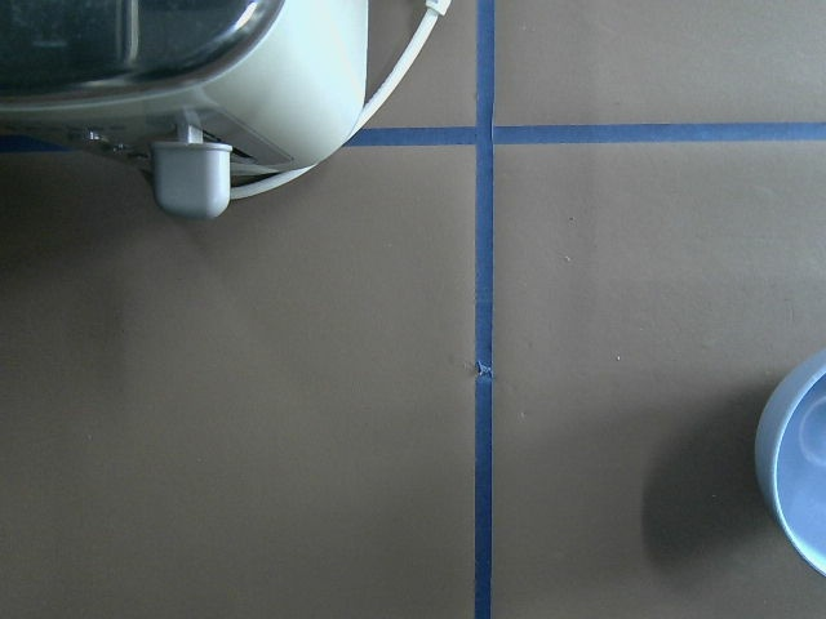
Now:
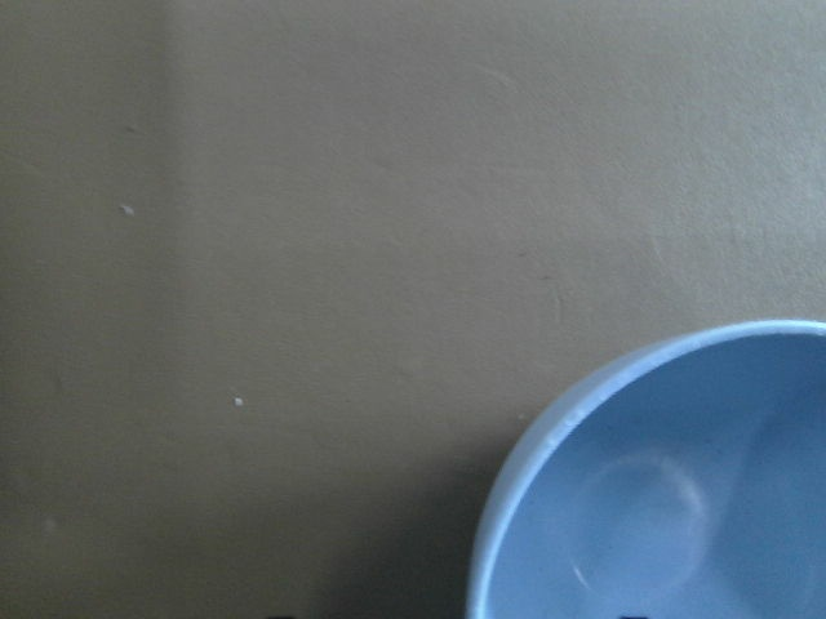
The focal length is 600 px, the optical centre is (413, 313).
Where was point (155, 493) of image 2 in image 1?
[573, 402]
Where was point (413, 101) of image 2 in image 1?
[718, 204]
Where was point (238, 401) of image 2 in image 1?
[618, 357]
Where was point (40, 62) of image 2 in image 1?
[530, 186]
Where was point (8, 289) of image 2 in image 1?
[508, 298]
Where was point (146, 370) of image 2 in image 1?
[573, 340]
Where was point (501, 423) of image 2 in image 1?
[756, 375]
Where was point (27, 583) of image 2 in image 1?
[508, 443]
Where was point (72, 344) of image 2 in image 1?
[538, 326]
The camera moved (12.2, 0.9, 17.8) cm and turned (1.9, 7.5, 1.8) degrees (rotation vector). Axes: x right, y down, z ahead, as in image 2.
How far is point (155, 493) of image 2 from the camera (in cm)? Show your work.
Same point in image 1: (573, 402)
Lens distortion: small
Without the rotation = (573, 402) rotated by (-1.9, -7.5, -1.8) degrees = (495, 416)
Disparity in x = 495 - 155 = 340 px
Pixels from centre = 495 - 413 = 82 px
Depth = (focal length * move right - pixels from centre * move ahead) / disparity = (600 * 12.2 - 82 * 17.8) / 340 = (7320 - 1459.6) / 340 = 5860.4 / 340 = 17.2 cm
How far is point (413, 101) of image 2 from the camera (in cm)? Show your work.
Same point in image 1: (718, 204)
Lens distortion: small
Without the rotation = (718, 204) rotated by (-1.9, -7.5, -1.8) degrees = (621, 222)
Disparity in x = 621 - 413 = 208 px
Pixels from centre = 621 - 413 = 208 px
Depth = (focal length * move right - pixels from centre * move ahead) / disparity = (600 * 12.2 - 208 * 17.8) / 208 = (7320 - 3702.4) / 208 = 3617.6 / 208 = 17.4 cm
